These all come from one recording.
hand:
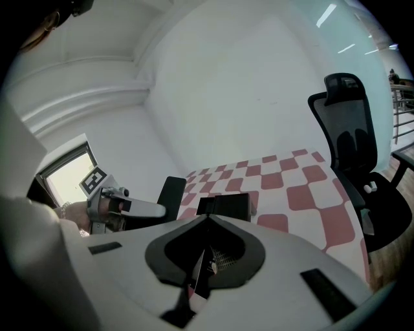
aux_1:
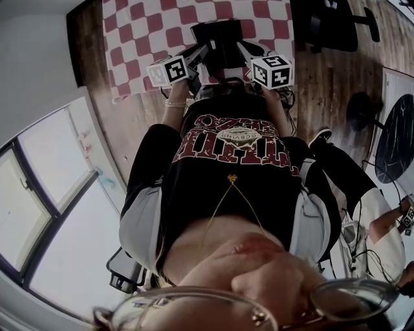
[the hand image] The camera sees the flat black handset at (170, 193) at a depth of 18.5 centimeters.
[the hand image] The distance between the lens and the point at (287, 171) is 28.7 centimeters.
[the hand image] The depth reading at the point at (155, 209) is 14.8 centimeters.
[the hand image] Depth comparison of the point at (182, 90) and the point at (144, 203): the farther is the point at (182, 90).
